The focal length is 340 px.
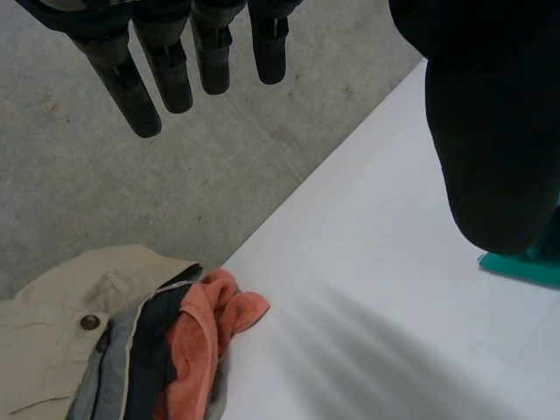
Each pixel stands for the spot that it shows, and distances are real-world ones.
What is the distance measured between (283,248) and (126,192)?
0.308 meters

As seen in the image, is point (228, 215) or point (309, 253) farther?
point (228, 215)

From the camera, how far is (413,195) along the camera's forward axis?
16.14 inches

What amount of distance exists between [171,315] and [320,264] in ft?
0.634

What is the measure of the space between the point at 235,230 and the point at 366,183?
0.971 ft

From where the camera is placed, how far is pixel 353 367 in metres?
0.288

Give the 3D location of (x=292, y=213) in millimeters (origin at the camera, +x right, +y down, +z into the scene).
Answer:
(22, 0, 640)

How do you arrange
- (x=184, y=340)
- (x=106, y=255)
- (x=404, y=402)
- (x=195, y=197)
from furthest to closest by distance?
(x=195, y=197)
(x=106, y=255)
(x=184, y=340)
(x=404, y=402)

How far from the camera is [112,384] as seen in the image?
0.323m

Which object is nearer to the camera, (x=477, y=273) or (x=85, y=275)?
(x=477, y=273)

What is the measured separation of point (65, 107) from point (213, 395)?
0.513m

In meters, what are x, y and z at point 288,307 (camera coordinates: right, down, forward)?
(0.009, 0.114, 0.413)

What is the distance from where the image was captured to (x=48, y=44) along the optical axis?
55.2 centimetres

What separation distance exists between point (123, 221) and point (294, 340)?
0.416 metres

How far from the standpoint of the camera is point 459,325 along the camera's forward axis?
252 mm

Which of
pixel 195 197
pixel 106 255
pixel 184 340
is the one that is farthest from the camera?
pixel 195 197

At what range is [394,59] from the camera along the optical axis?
78.8 centimetres

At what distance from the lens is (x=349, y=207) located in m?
0.499

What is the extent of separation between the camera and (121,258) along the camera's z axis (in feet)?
1.596

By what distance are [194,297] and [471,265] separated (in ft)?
1.021

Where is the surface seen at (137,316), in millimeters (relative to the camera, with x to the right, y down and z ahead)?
(-157, 113, 374)

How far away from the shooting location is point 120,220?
24.42 inches

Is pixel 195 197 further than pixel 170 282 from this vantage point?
Yes
